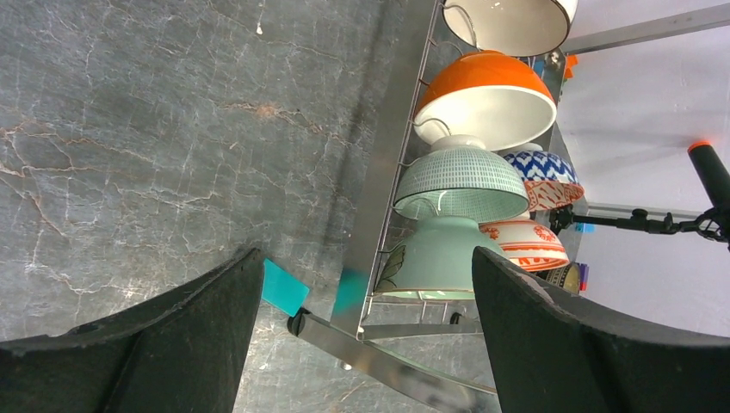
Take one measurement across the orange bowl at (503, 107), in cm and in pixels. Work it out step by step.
Physical size ~ 10.3 cm
Edges: (424, 93), (555, 107)
Size in pixels = sqrt((555 - 424)**2 + (107 - 93)**2) = 132 px
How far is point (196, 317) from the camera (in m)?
0.090
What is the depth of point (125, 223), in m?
0.218
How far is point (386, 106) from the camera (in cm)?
29.2
